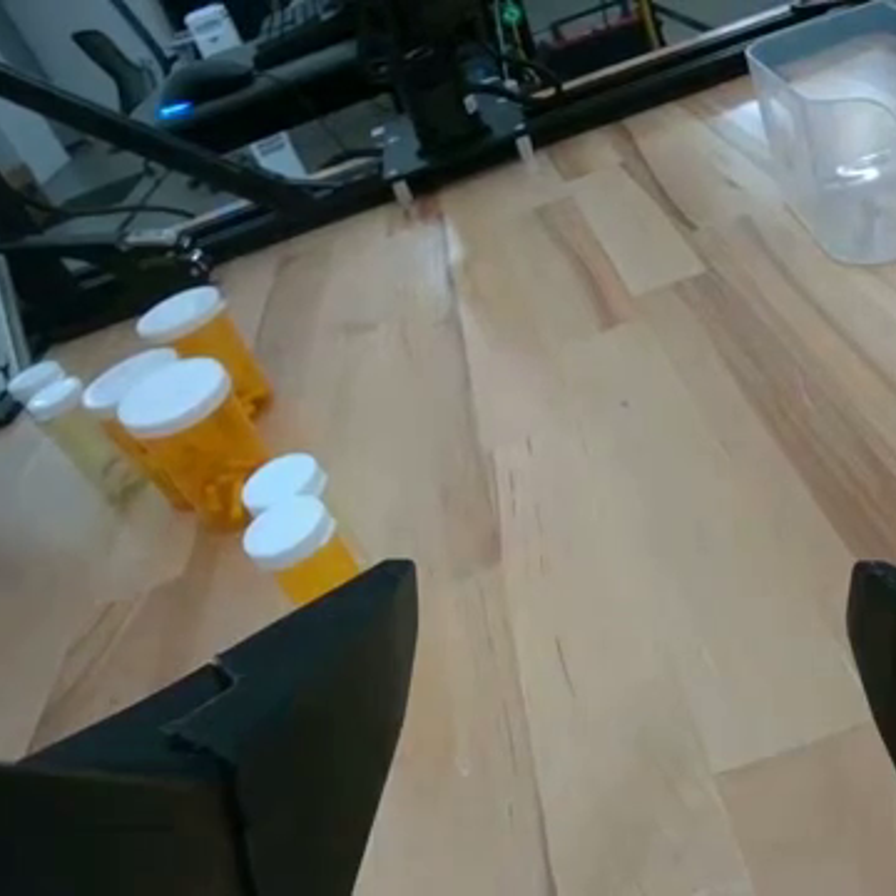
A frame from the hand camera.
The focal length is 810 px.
By how much, and which way, is the round white cap at pixel column 192, row 307 off to the side of the gripper?
Options: 203 millimetres right | 203 millimetres left
Answer: 203 millimetres left
how much left or right till im lined up with the small bottle at pixel column 292, row 543
Options: 93 millimetres left | 93 millimetres right
Answer: 93 millimetres left
Along the gripper's forward direction, how far do the fingertips have left to the small bottle at pixel column 292, row 543?
Options: 246 millimetres | 118 millimetres
Answer: 118 millimetres
If we only count the gripper's forward direction, how far is the round white cap at pixel column 192, row 307 from the fingertips?
Options: 314 millimetres | 125 millimetres | 79 millimetres | 198 millimetres
Answer: 314 millimetres
